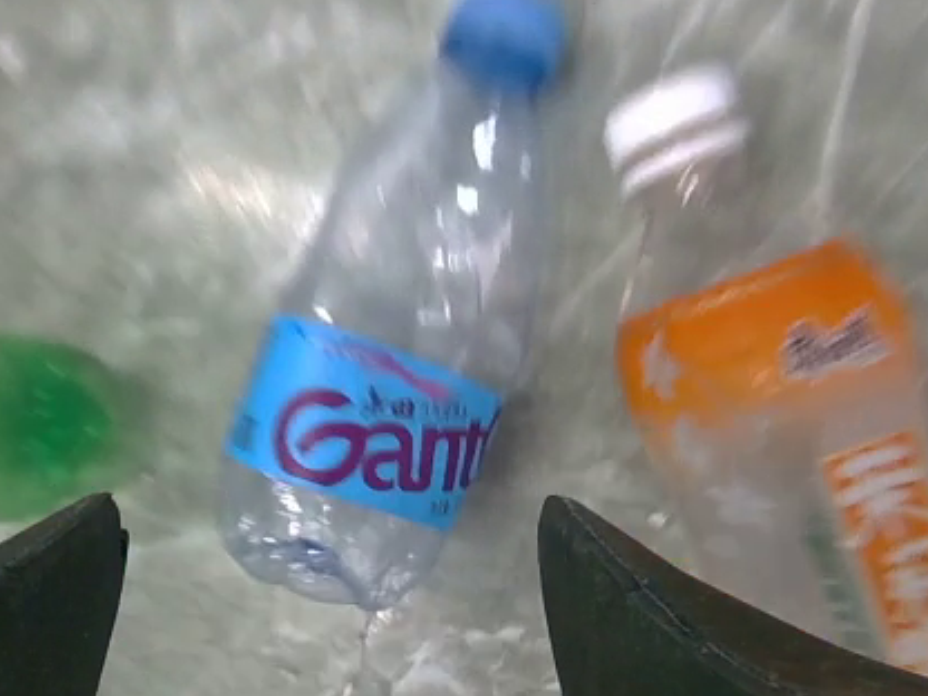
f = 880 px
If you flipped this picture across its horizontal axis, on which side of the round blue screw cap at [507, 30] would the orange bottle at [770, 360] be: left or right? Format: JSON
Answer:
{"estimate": "right"}
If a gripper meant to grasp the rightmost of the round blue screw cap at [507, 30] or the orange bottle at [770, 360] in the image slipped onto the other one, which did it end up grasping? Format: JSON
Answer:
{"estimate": "the round blue screw cap"}
